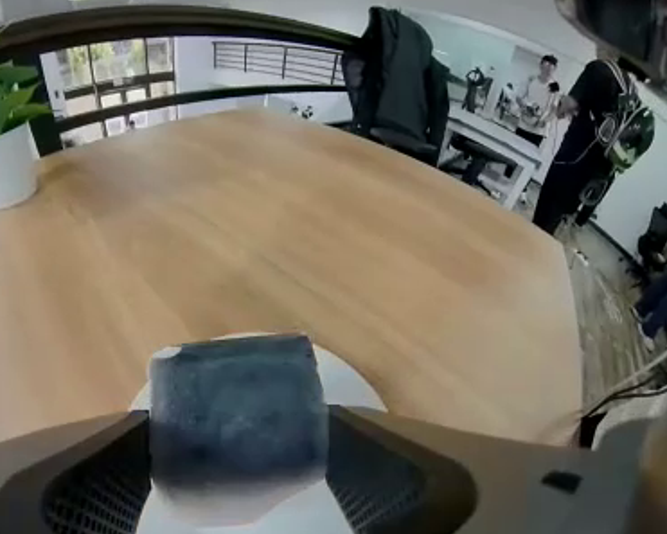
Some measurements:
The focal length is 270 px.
Question: pixel x=173, y=267 further from lens than pixel x=146, y=320
Format: JSON
Answer: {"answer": true}

Question: Pixel x=257, y=302 and pixel x=308, y=234: which of them is farther from the lens? Format: JSON
Answer: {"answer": "pixel x=308, y=234"}

Question: For this image, determine the depth of pixel x=13, y=279. Measure in m. Format: JSON
Answer: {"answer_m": 0.131}

Question: At what distance from the camera does pixel x=407, y=308 appear in m? Format: JSON
Answer: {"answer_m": 0.249}

Question: How far does the camera sit from pixel x=387, y=94 in m? Format: JSON
Answer: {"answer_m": 1.112}

Question: Straight-line distance, pixel x=146, y=320 to pixel x=387, y=94 in m? Format: JSON
Answer: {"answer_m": 1.283}

